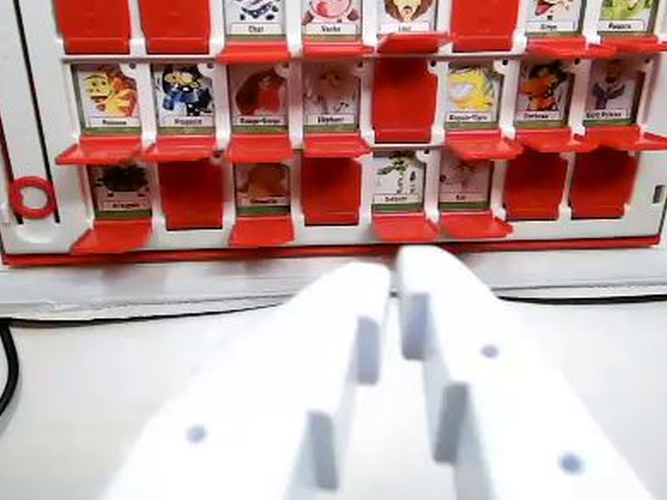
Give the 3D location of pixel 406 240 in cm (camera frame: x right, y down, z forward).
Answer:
(3.4, -0.5, 27.7)

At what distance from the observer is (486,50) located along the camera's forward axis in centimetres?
25.1

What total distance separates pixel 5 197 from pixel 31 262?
34mm

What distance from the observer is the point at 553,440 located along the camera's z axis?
0.065 m

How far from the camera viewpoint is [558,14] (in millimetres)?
255

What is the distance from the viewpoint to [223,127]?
0.261m

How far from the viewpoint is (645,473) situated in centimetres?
27.4

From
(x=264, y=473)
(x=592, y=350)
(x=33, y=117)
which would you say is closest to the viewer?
(x=264, y=473)

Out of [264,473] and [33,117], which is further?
[33,117]

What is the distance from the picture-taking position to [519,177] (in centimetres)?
27.7

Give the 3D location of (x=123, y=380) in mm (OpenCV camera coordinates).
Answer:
(-96, 60, 277)

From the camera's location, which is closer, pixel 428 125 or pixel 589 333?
pixel 428 125

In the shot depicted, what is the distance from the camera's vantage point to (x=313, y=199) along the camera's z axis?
0.274 m

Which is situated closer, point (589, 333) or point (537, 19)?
point (537, 19)

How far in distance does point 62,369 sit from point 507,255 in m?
0.219

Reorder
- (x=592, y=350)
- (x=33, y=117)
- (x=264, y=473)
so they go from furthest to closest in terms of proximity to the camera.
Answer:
(x=592, y=350)
(x=33, y=117)
(x=264, y=473)

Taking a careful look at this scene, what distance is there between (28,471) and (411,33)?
0.247m

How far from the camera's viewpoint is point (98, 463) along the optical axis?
0.860 ft

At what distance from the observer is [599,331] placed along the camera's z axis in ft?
0.987

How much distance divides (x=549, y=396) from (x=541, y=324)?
243 millimetres

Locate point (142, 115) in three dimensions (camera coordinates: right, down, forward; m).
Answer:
(-0.084, -0.059, 0.256)

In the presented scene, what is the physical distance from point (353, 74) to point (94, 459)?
0.201 meters
